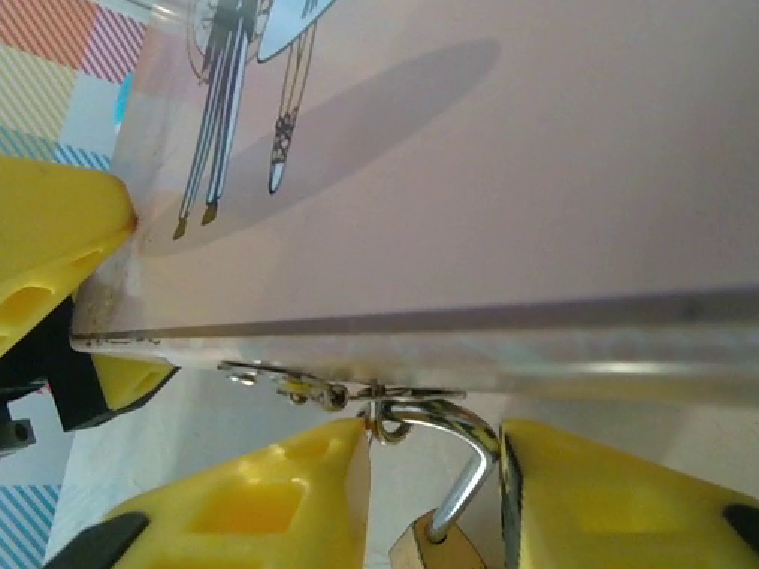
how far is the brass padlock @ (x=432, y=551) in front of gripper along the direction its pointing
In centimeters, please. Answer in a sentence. In the pointing direction, the distance still to close between the jaws and the brass padlock @ (x=432, y=551) is 1.6 centimeters.
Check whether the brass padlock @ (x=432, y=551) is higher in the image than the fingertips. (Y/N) N.
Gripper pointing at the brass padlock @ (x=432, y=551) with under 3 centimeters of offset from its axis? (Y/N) N
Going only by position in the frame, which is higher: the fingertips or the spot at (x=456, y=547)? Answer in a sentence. The fingertips are higher in the frame.
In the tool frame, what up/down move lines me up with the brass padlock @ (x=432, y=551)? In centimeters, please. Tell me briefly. Move the gripper 5.0 centimeters down.
